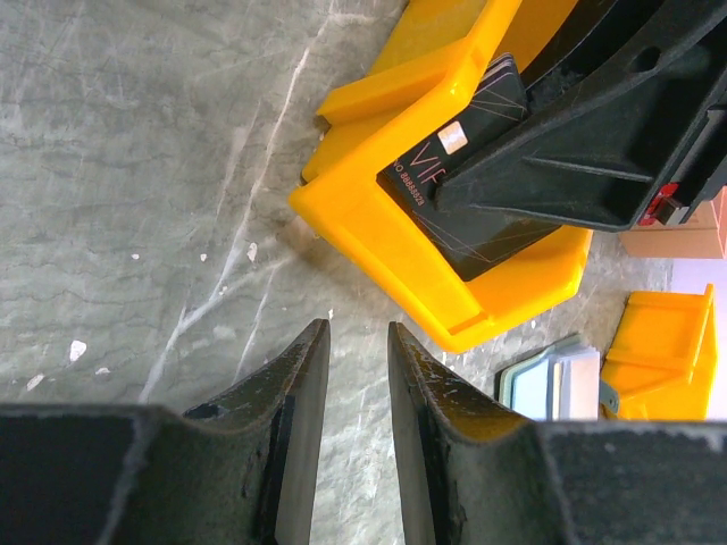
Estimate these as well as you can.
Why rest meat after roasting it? Resting lets the juices settle, so the meat stays moist when it's cut.
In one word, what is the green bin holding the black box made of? Plastic, though the bin is yellow-orange, not green.
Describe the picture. A robot or hand-held gripper's black fingers are over a scuffed surface, near a plastic bin holding a dark box, with another black gripper reaching into it and more items off to the right.
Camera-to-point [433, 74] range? ~13.9 cm
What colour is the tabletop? The tabletop is grey.
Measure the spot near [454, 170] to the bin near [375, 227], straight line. ~3.7 cm
